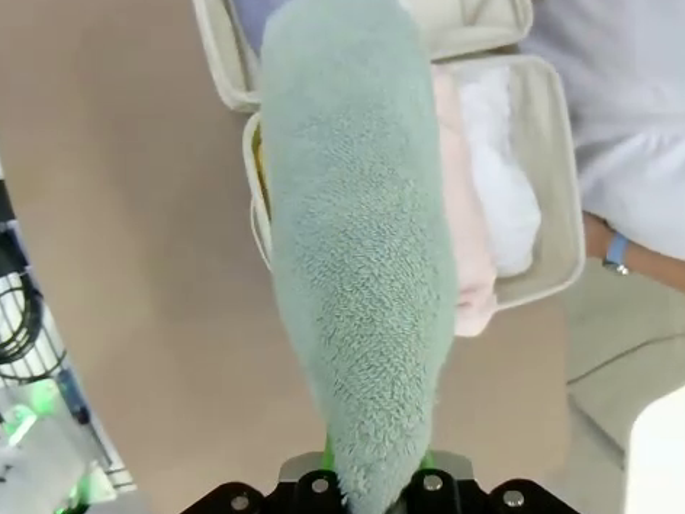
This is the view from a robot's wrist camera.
<question>From the camera's point of view, is the towel at [354, 275] or the spot at pixel [468, 357] farther away?</question>
<answer>That would be the spot at pixel [468, 357].</answer>
<question>From the camera's point of view, is the spot at pixel [90, 462] or the spot at pixel [547, 243] farther away?</question>
<answer>That would be the spot at pixel [90, 462].</answer>
<question>From the camera's point of view, is the spot at pixel [183, 38] or the spot at pixel [196, 411] farther away?</question>
<answer>That would be the spot at pixel [196, 411].</answer>
<question>From the camera's point of view, is the spot at pixel [60, 263] or the spot at pixel [521, 84] farther away?</question>
<answer>That would be the spot at pixel [60, 263].</answer>
